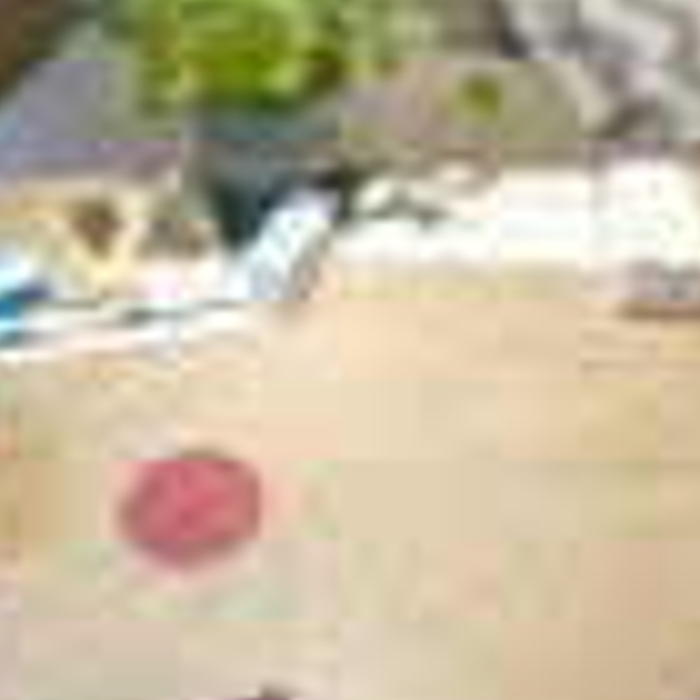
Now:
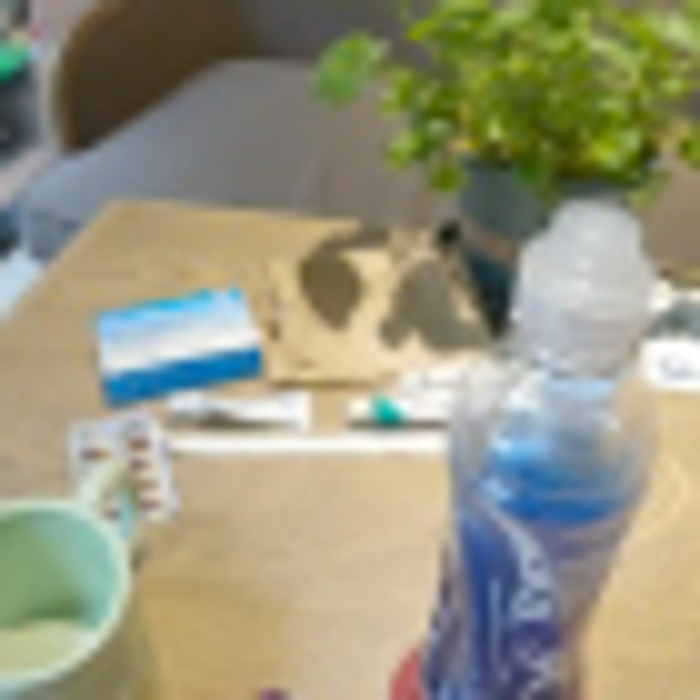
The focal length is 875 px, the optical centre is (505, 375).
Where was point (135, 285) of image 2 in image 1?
out of view
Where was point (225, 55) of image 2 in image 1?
[58, 48]
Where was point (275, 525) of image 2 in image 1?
[51, 403]
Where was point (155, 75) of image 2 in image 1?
out of view
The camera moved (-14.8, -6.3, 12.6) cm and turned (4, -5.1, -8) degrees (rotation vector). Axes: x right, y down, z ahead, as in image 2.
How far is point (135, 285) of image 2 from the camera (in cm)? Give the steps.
Match in image 1: out of view, so can't triangulate
Depth ≈ 62.9 cm
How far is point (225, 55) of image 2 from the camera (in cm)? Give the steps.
Match in image 1: (58, 48)
Lens distortion: too large to triangulate
Depth ≈ 151.3 cm
